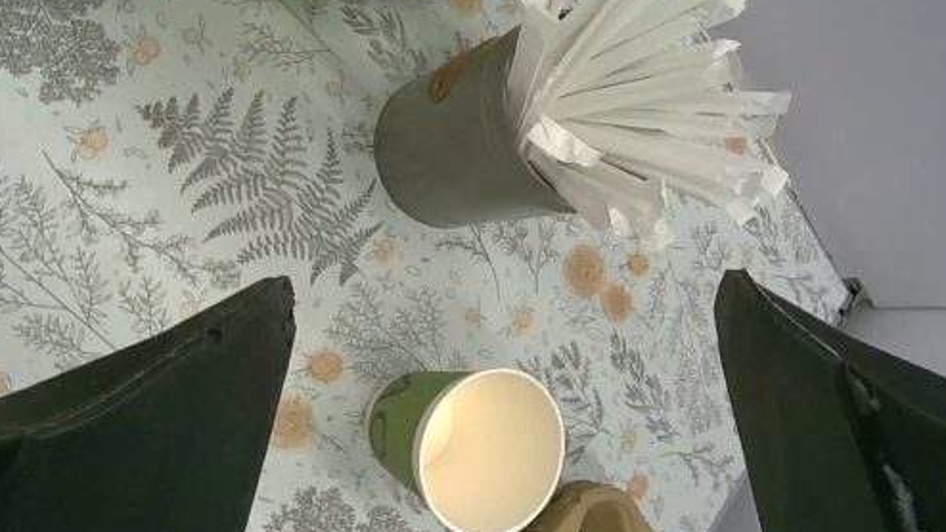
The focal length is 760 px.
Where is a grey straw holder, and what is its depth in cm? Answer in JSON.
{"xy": [449, 161], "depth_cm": 41.8}
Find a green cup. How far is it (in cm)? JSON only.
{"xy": [475, 443], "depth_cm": 41.2}
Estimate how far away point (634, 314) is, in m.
0.599
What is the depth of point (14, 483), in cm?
6.7
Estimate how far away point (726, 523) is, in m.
0.650
